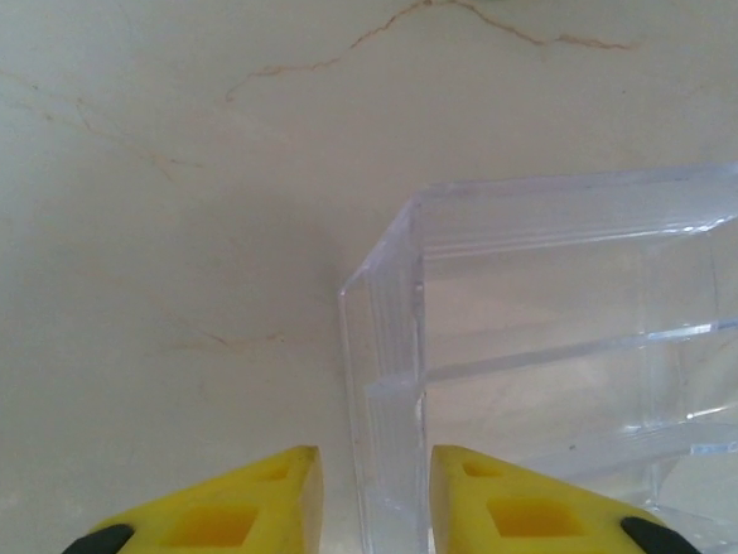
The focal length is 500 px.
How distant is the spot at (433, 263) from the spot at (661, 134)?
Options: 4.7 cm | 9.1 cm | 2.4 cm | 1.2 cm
9.1 cm
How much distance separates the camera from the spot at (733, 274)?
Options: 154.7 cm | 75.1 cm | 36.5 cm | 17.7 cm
17.7 cm
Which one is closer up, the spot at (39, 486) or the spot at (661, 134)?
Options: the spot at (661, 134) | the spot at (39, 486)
the spot at (39, 486)
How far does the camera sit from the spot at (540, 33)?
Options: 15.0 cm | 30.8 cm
15.0 cm
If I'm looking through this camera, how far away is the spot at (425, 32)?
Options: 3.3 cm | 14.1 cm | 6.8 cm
14.1 cm
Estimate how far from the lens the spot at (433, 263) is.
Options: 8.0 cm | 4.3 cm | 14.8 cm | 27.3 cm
14.8 cm
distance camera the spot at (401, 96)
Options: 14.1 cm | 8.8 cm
14.1 cm
